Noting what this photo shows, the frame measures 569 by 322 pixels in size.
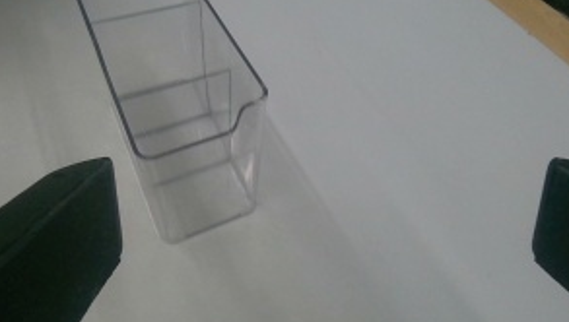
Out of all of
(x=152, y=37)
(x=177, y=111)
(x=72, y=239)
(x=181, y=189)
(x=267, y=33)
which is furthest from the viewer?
(x=267, y=33)

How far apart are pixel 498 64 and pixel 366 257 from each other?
239 millimetres

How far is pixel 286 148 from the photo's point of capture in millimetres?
299

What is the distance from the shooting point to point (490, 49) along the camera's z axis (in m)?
0.392

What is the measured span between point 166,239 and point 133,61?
0.122 metres

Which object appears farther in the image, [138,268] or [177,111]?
[177,111]

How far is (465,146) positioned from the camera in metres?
0.320

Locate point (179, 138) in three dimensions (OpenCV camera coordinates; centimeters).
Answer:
(-7.3, -1.6, 29.2)

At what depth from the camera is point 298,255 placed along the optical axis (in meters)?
0.254

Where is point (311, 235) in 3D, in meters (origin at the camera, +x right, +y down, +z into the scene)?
(0.017, 0.046, 0.263)

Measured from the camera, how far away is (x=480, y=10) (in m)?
0.428

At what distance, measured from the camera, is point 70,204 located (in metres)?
0.071

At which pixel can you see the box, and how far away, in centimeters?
[179,94], 31.6 centimeters

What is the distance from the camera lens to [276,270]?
247mm

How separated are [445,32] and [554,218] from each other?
0.358 meters

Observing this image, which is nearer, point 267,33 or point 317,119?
point 317,119

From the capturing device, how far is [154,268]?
23.8cm

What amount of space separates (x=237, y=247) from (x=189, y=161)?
81mm
